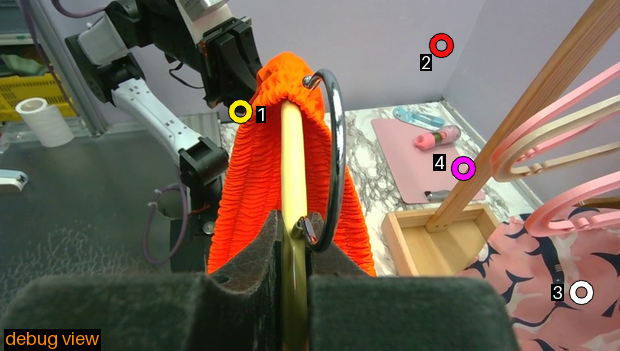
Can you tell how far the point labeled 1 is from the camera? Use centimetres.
42.7 centimetres
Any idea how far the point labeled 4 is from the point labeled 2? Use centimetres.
37.5 centimetres
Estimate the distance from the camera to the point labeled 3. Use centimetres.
48.2 centimetres
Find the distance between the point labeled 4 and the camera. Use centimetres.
83.3 centimetres
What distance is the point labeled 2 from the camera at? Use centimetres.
92.4 centimetres
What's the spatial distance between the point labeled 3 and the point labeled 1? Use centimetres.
57.7 centimetres
